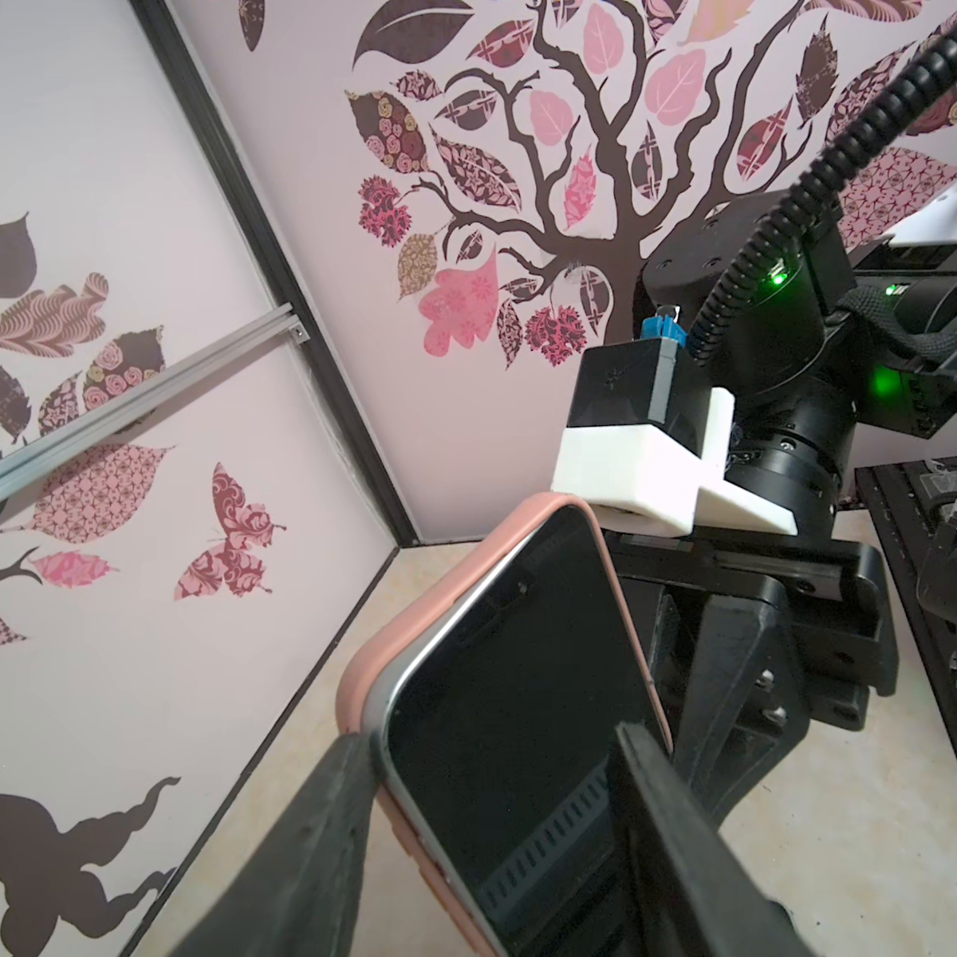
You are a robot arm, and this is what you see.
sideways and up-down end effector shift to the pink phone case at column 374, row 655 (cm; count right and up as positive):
(-2.1, 0.8)
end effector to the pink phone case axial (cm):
1.7
